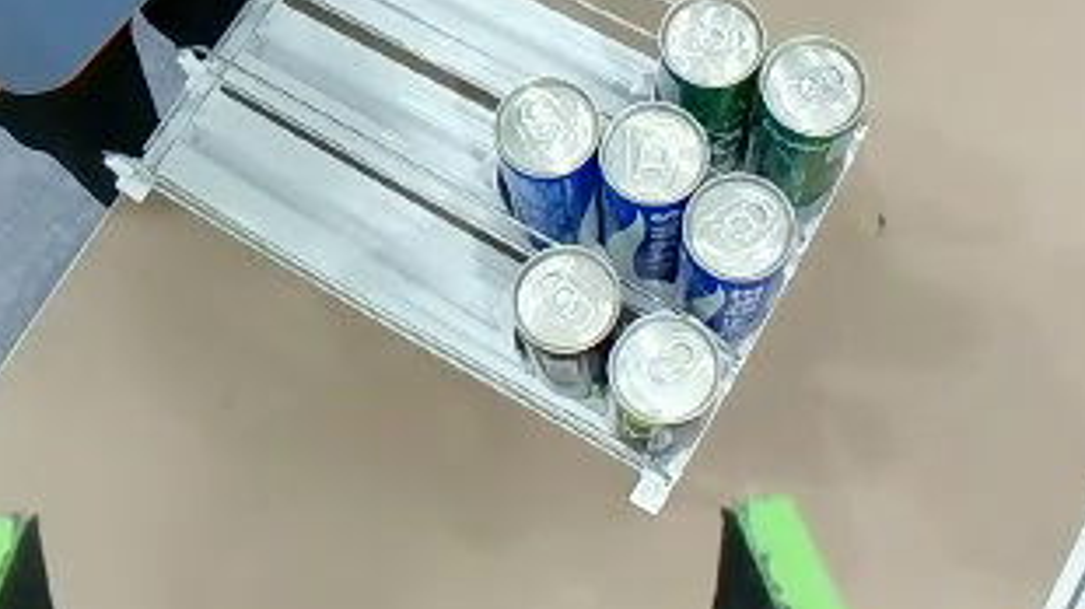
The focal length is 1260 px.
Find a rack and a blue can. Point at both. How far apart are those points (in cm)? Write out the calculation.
Rack: pixel (323, 138), depth ≈ 75.7 cm
Blue can: pixel (547, 120), depth ≈ 59.2 cm
Offset across the image ≈ 11.5 cm
Depth offset = 75.7 - 59.2 = 16.5 cm
Total distance = sqrt(offset across the image^2 + depth offset^2) = sqrt(11.5^2 + 16.5^2) = 20.1 cm
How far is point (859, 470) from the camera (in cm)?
63.6
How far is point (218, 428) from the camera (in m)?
0.709
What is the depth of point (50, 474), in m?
0.715
